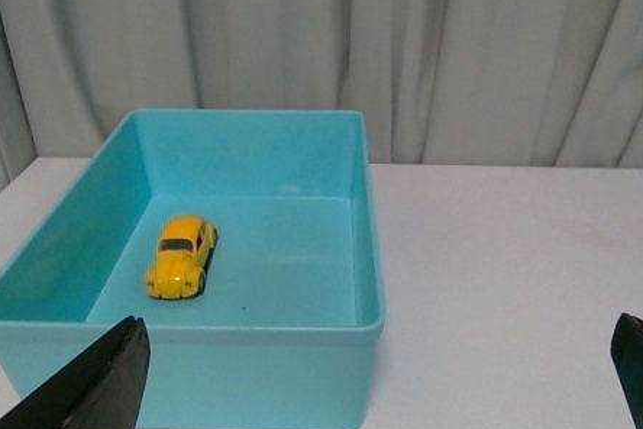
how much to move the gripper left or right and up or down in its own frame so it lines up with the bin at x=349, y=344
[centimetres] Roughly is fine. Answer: right: 1 cm and down: 15 cm
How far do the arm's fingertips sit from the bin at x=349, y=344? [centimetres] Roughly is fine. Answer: 22 cm
